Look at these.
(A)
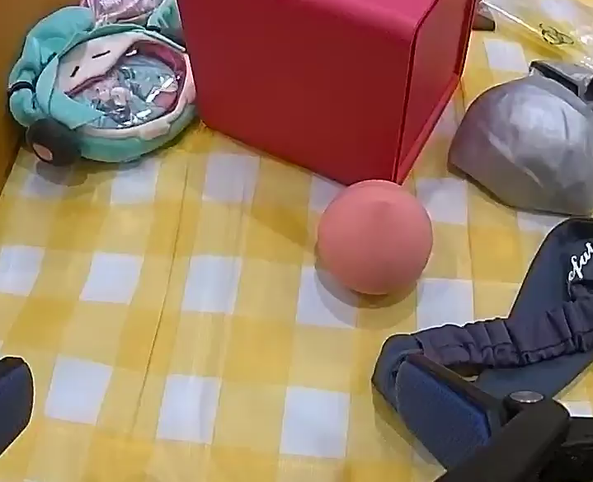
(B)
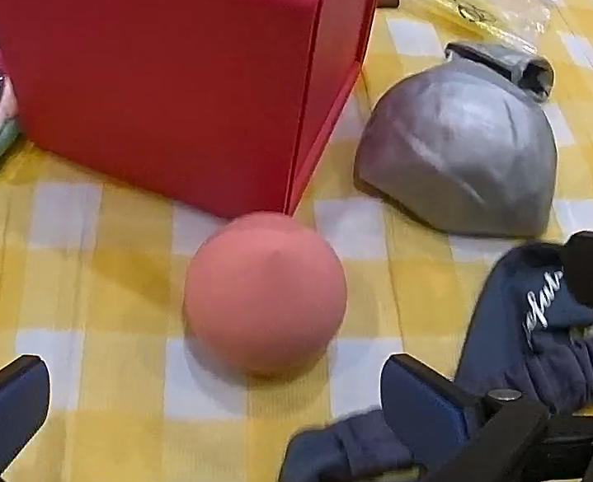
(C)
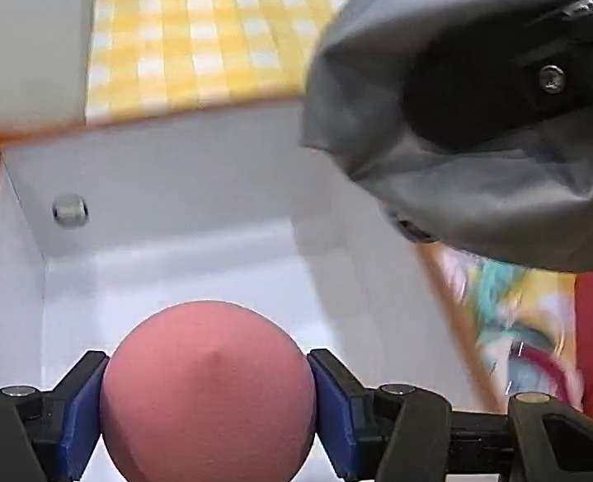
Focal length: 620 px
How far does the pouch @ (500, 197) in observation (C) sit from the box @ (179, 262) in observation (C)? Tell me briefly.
32.3 cm or so.
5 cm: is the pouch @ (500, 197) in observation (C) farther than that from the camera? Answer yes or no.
Yes
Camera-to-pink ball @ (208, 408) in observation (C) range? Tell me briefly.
12.0 cm from the camera.
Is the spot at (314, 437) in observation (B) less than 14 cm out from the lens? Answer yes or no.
No
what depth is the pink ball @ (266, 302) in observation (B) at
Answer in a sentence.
It's 18.4 cm away.
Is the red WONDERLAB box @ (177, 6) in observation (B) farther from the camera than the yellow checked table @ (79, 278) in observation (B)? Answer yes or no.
No
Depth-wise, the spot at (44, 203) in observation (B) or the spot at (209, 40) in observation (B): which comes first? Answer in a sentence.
I'd say the spot at (209, 40) in observation (B).
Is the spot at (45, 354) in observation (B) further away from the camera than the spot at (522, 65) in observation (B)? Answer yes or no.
No
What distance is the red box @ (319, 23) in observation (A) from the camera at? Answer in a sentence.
That's 24.8 cm.
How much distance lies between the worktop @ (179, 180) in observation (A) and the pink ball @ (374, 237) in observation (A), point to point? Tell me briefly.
Estimated: 12.1 cm.
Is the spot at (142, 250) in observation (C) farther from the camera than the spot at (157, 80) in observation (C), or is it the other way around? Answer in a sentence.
The spot at (157, 80) in observation (C) lies farther out.
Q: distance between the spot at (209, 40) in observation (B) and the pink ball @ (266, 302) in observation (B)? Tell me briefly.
Just about 7.9 cm.
